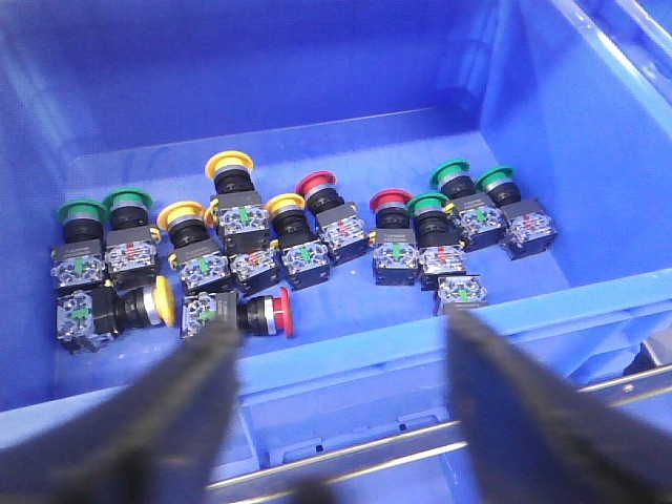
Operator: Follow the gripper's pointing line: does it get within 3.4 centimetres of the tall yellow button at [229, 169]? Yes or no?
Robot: no
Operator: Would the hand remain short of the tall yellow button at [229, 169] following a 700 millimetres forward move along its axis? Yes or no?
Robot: no
